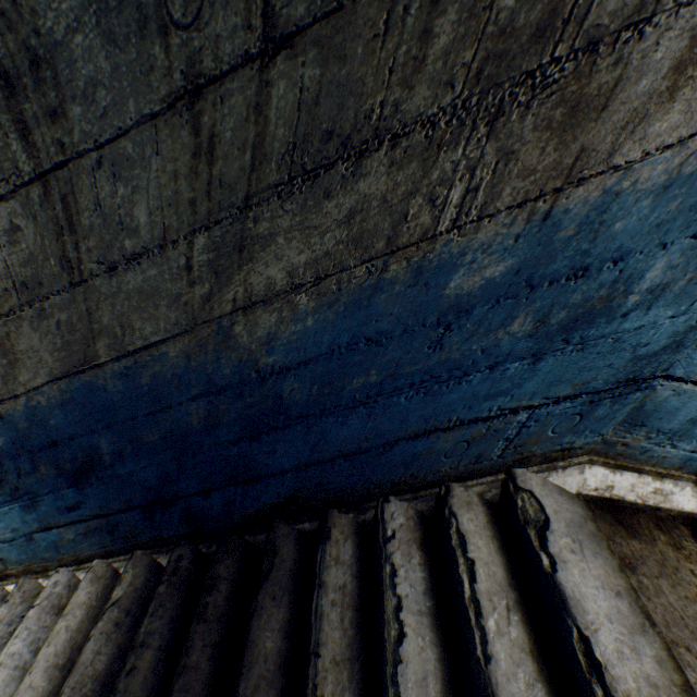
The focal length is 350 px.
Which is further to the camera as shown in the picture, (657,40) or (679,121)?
(679,121)

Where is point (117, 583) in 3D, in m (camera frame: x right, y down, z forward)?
(-1.28, 1.30, 1.93)

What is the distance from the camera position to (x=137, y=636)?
1631 millimetres

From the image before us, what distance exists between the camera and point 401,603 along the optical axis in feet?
4.36

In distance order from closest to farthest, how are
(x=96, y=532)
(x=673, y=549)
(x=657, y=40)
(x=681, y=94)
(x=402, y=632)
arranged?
(x=657, y=40)
(x=681, y=94)
(x=402, y=632)
(x=673, y=549)
(x=96, y=532)

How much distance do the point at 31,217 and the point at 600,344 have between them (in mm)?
1811

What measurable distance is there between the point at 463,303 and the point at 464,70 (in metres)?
0.60

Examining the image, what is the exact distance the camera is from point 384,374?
50.6 inches

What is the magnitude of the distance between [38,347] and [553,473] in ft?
6.94

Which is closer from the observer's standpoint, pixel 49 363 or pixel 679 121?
pixel 679 121

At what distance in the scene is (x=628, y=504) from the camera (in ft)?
5.08

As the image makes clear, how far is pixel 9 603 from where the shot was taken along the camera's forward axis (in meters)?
2.12

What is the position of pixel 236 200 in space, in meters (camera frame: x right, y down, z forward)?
(-0.31, -0.41, 0.96)

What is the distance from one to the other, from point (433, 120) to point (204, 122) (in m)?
0.56

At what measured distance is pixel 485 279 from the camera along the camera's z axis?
107cm

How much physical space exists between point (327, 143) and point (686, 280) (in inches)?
45.0

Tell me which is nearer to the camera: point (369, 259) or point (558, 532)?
point (369, 259)

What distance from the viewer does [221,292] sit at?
43.9 inches

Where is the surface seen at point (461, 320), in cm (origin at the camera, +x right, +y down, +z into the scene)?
(37, -9, 116)

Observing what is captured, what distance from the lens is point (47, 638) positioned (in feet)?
6.29

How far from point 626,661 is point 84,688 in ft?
7.09

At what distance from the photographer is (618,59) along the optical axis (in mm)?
778

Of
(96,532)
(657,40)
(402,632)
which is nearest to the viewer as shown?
(657,40)
